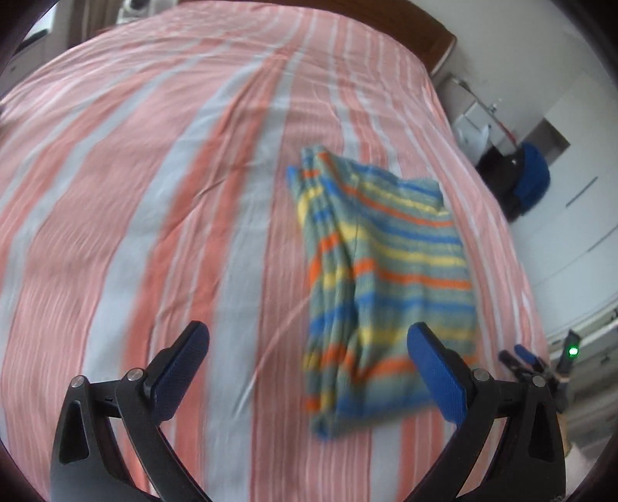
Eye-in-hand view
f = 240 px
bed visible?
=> Yes.
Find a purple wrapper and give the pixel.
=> No purple wrapper visible.
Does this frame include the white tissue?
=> No.
